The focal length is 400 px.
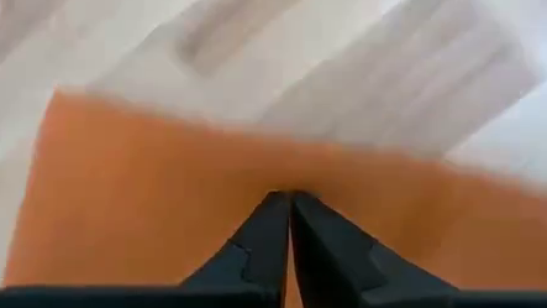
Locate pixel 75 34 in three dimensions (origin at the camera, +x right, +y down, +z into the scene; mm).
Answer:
(-68, -41, 132)

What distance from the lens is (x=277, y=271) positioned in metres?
0.066

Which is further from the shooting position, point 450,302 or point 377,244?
point 377,244

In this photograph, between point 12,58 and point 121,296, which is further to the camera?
point 12,58

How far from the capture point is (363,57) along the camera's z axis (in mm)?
127

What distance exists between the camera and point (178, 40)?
5.14 inches

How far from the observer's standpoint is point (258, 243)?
76 mm

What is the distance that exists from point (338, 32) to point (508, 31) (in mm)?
51

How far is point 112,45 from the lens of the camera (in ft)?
0.431

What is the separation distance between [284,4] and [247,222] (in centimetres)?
7.8

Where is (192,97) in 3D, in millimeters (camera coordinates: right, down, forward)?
(-27, -19, 129)

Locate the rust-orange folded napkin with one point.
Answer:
(157, 218)

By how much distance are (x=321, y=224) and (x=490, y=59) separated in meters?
0.082

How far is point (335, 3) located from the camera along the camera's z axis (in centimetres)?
12.9

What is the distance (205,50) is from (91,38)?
1.57 inches

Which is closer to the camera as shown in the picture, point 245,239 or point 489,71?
point 245,239

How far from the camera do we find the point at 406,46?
5.00 inches

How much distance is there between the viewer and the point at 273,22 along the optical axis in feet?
0.426
